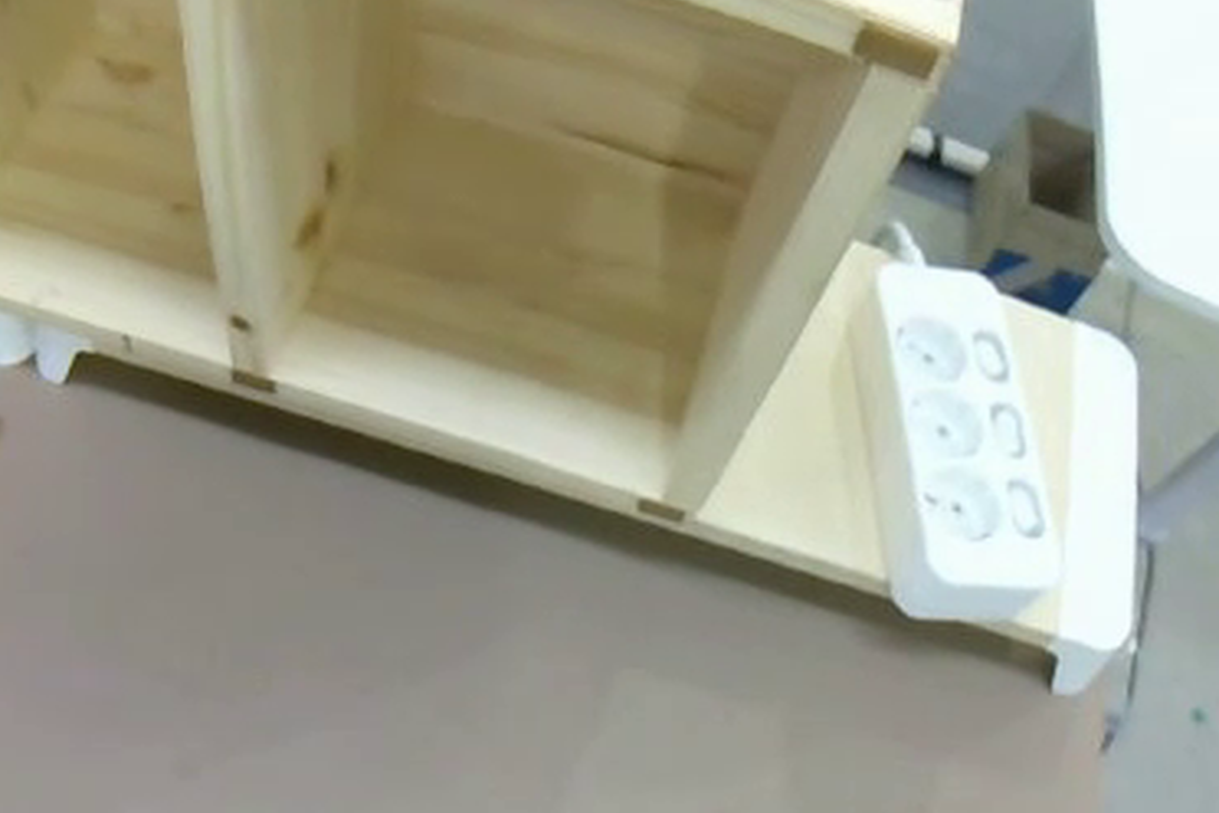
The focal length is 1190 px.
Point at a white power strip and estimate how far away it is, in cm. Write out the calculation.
Pixel: (948, 414)
Edges: (868, 455), (1030, 427)
Size in pixels = √((1030 - 868)² + (455 - 427)²) = 164 px
Physical size ≈ 8.0 cm
Depth = focal length × physical size / size in pixels = 1190 × 8.0 / 164 = 58.0 cm
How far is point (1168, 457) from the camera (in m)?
1.893
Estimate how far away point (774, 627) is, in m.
0.578
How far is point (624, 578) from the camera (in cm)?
57.2
